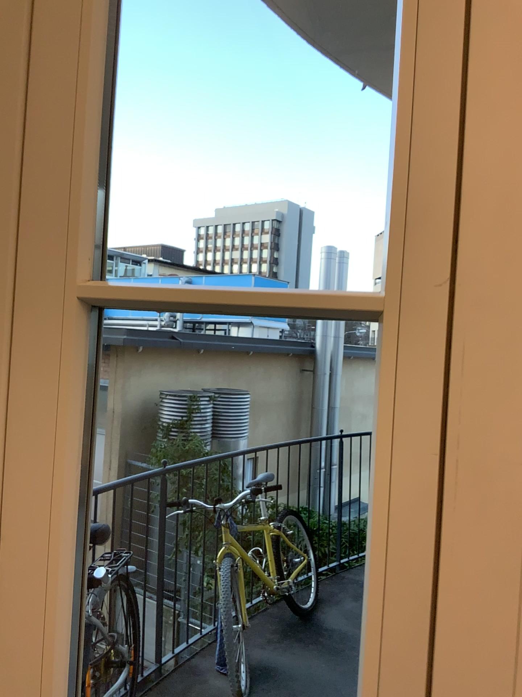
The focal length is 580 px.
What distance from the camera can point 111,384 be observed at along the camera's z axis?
4.59ft

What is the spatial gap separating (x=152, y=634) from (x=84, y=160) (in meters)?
1.46

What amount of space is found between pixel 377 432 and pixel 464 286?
0.59 feet

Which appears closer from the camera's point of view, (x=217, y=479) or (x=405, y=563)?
(x=405, y=563)

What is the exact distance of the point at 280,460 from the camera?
114 inches

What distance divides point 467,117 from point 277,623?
10.7ft

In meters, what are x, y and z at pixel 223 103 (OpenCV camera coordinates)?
(-0.13, -0.83, 2.04)

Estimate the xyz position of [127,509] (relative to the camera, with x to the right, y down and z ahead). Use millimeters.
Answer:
(-351, 446, 1542)

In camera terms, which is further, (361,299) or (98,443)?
(98,443)

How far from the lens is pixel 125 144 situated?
1.42m

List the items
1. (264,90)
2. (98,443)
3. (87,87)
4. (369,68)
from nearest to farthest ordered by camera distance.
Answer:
(87,87)
(98,443)
(264,90)
(369,68)

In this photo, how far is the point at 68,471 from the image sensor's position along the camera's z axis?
2.33 feet

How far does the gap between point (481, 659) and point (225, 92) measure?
1.93 metres

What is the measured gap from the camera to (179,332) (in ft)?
5.89

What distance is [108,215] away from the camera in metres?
1.46

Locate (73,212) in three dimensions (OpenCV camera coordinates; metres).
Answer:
(-0.23, -0.16, 0.71)

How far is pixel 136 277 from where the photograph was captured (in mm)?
1547

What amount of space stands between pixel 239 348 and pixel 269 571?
4.18ft

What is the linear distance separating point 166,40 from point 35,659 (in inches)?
56.8

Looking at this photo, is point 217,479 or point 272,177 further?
point 272,177

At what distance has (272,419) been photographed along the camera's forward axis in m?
2.88

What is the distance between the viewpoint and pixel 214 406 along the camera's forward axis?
7.02ft

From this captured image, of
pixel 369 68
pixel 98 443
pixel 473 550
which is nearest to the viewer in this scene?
pixel 473 550
